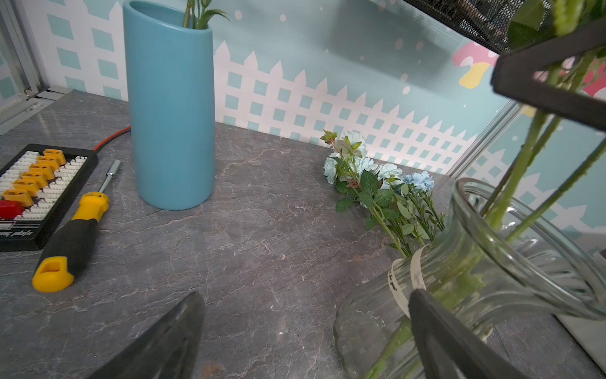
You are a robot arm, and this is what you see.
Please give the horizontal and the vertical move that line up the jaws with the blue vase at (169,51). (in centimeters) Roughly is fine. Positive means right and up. (-12, 10)
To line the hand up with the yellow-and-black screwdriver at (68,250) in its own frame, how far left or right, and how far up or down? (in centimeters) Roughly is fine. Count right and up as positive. (-22, -5)
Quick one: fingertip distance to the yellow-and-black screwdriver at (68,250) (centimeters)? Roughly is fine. 25
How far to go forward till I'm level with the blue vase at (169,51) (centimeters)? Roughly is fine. 15
